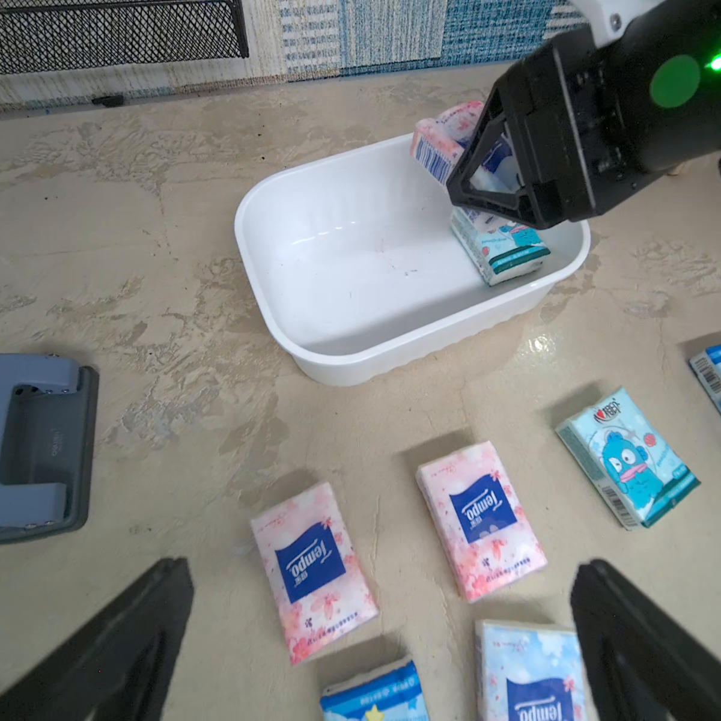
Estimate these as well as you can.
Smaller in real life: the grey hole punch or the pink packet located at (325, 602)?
pink packet
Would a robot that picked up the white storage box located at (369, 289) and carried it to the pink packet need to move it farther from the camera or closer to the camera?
closer
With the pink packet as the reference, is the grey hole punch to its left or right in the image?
left
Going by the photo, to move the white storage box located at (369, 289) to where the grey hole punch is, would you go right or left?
left
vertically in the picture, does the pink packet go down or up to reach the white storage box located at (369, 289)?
up
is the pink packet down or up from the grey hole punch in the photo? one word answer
down
